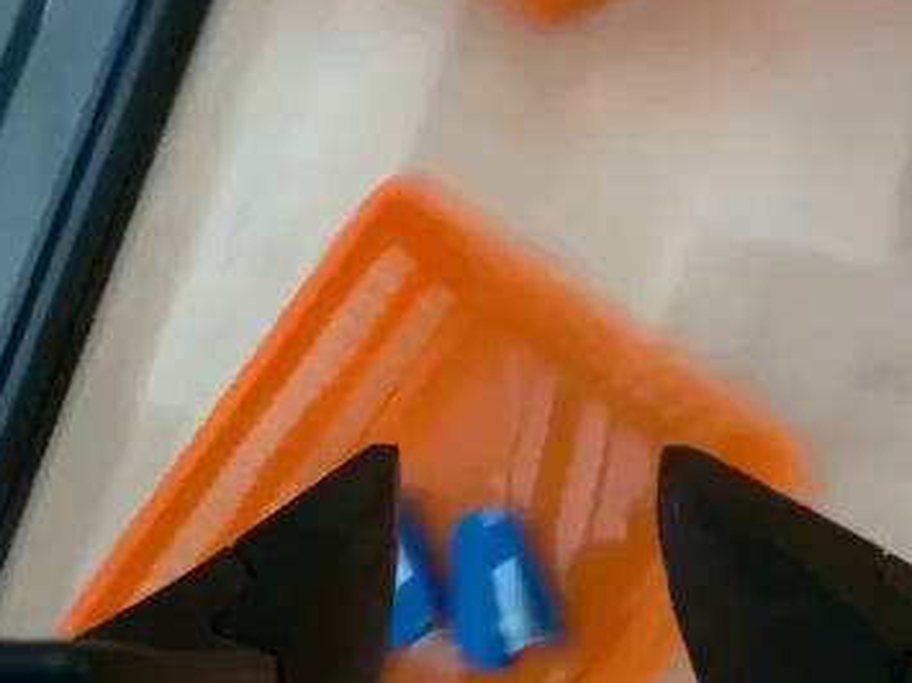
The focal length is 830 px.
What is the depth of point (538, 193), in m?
0.246
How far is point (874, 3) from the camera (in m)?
0.224
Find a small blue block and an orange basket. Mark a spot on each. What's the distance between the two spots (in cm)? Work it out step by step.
Small blue block: pixel (507, 622), depth ≈ 20.6 cm
Orange basket: pixel (438, 353), depth ≈ 24.1 cm
Offset across the image ≈ 6.9 cm
Depth offset = 24.1 − 20.6 = 3.5 cm
Distance = √(offset across the image² + depth offset²) = √(6.9² + 3.5²) = 7.7 cm
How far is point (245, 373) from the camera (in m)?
0.201
